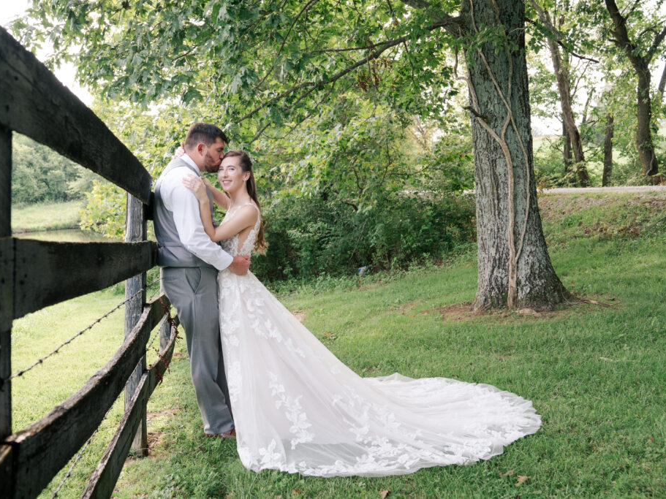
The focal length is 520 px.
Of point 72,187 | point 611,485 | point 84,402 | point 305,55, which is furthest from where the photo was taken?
point 72,187

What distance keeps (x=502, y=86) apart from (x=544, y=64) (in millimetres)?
19308

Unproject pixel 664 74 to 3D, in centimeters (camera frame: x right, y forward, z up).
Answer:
(1201, 1901, 635)

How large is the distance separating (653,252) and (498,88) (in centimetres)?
455

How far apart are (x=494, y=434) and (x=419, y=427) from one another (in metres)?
0.51

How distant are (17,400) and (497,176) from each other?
6.28 m

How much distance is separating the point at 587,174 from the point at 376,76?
509 inches

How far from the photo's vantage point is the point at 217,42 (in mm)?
5327

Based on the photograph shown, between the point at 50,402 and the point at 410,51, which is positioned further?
the point at 410,51

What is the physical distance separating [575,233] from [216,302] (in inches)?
376

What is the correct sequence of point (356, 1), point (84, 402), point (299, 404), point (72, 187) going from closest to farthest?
point (84, 402) < point (299, 404) < point (356, 1) < point (72, 187)

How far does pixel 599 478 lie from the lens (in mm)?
2973

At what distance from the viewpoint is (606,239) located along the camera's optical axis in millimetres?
10371

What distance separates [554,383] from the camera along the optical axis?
179 inches

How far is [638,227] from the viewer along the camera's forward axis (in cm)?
1028

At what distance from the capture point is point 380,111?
34.9 feet

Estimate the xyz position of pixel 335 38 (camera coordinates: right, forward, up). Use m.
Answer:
(0.05, 9.14, 3.72)

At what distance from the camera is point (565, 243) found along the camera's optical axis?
35.6 feet

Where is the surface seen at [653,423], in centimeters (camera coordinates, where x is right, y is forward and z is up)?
(219, 359, -119)

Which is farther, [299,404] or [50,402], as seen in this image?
[50,402]

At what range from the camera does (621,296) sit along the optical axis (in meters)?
7.03

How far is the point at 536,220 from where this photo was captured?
7.09m

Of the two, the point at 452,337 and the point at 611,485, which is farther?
the point at 452,337
